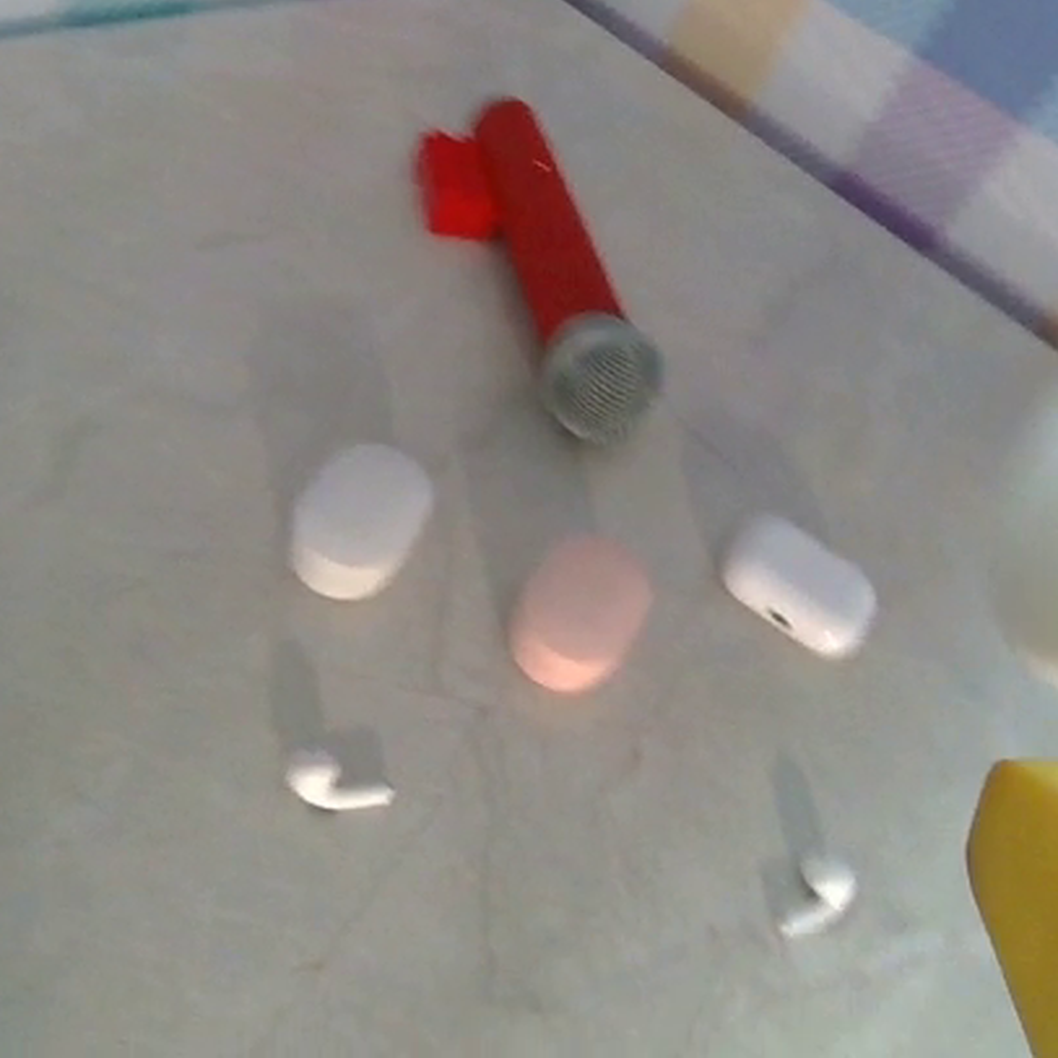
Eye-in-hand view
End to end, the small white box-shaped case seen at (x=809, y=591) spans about 5.9 centimetres.
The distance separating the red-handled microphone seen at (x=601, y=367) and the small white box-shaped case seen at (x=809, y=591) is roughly 11.9 centimetres.
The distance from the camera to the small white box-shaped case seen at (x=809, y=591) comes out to 39.2 centimetres.
